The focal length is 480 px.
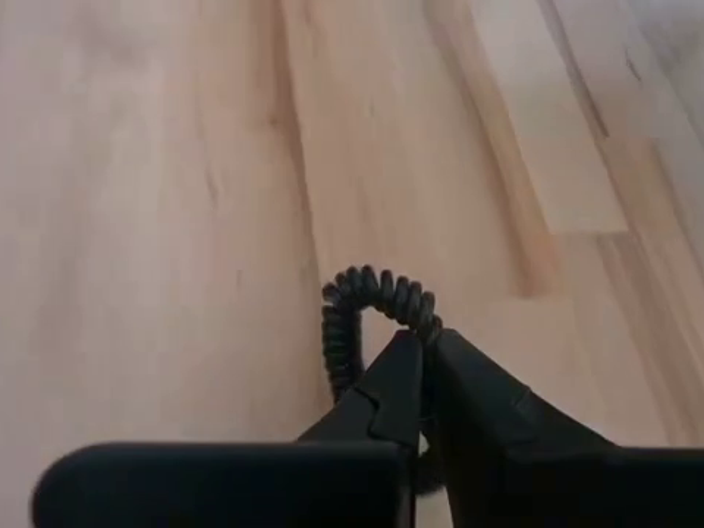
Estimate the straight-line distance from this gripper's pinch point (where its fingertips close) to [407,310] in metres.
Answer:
0.015

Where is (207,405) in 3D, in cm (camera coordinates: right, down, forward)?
(-3.9, 3.8, 13.0)

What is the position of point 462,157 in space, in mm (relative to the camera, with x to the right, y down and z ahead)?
(45, -43, 189)

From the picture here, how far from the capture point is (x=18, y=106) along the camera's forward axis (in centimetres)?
15.6

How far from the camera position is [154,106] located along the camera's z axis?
6.59 inches

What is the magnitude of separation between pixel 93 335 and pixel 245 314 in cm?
4.0

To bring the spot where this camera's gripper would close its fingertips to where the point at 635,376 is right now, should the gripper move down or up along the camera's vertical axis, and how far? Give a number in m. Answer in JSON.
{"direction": "down", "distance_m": 0.021}

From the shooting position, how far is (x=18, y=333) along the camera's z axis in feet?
0.422

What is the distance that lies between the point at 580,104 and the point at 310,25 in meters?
0.131

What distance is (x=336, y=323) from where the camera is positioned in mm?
129

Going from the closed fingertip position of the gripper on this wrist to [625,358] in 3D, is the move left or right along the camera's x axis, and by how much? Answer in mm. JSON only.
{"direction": "right", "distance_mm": 81}

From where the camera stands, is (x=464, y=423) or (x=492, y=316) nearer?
(x=464, y=423)

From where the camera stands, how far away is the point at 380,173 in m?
0.177

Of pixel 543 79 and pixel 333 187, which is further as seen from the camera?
pixel 543 79

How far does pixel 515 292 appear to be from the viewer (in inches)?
6.58

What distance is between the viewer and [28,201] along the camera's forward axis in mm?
144

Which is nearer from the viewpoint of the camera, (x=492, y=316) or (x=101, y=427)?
(x=101, y=427)

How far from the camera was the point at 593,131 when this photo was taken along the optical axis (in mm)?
215

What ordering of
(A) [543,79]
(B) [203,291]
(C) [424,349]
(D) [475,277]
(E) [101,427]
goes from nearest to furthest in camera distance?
(C) [424,349], (E) [101,427], (B) [203,291], (D) [475,277], (A) [543,79]

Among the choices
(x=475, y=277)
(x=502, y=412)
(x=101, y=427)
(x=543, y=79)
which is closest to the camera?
(x=502, y=412)

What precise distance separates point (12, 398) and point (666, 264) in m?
0.229

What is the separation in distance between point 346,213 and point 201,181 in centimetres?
4.9

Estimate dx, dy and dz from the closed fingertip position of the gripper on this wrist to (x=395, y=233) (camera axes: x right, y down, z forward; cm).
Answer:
(-0.3, -3.0, 5.9)

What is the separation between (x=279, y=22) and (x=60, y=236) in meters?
0.120

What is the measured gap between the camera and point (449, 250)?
0.554 ft

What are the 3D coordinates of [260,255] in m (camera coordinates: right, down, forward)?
(-0.029, -0.003, 0.152)

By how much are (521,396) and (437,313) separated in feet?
0.285
